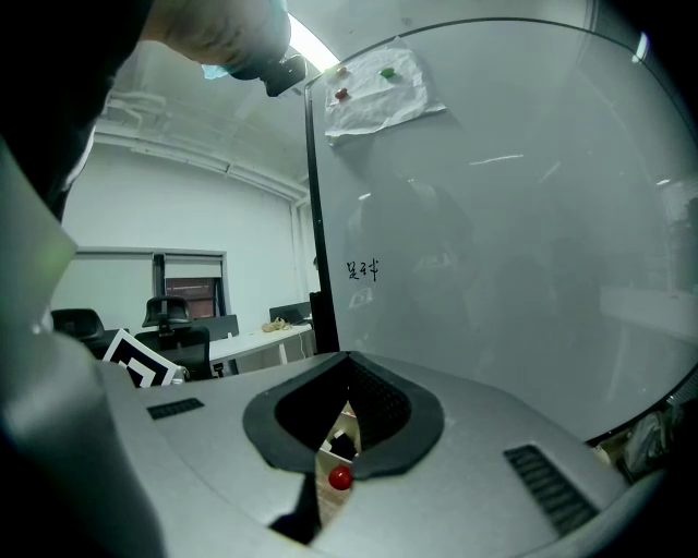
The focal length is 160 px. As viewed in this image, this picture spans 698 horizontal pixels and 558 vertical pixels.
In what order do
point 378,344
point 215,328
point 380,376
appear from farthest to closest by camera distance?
1. point 215,328
2. point 378,344
3. point 380,376

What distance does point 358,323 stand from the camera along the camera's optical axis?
232 mm

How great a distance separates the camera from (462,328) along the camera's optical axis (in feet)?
0.533

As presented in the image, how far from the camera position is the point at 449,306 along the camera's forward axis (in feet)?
0.561

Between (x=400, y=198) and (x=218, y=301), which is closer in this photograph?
(x=400, y=198)

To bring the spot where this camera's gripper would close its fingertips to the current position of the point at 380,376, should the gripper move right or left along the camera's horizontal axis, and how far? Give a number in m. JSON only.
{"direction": "right", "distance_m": 0.023}

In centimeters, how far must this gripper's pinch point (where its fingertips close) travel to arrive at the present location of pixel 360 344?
13.7

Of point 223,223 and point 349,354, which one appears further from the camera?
point 223,223

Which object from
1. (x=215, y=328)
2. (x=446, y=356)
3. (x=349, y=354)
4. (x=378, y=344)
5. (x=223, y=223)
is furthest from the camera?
(x=223, y=223)

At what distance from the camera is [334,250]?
0.820 feet

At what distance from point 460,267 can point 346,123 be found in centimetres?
30.0

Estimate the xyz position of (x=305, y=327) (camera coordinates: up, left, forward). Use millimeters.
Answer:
(-631, 518, 1896)

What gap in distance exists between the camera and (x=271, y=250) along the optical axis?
2.292m

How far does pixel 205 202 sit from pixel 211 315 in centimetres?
147.1

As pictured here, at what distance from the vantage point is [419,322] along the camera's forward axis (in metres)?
0.189

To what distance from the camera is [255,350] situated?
1.289m

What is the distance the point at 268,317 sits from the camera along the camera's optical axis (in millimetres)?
2100

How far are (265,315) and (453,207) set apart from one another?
237.4 cm

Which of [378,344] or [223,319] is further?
[223,319]

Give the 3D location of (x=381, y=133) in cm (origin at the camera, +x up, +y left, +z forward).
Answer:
(21.5, -4.8, 20.3)

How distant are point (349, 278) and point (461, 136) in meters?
0.248

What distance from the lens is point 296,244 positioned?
261.4 cm

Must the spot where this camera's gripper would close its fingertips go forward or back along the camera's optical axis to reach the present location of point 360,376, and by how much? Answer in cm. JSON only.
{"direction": "back", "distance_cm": 1.8}

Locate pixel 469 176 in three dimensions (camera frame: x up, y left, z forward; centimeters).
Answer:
(11.6, -14.1, 15.1)

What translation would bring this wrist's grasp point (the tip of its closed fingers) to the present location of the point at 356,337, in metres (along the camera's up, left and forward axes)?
(-0.039, -0.017, 0.128)

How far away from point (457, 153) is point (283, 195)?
2.862 m

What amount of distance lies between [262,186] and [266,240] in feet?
2.692
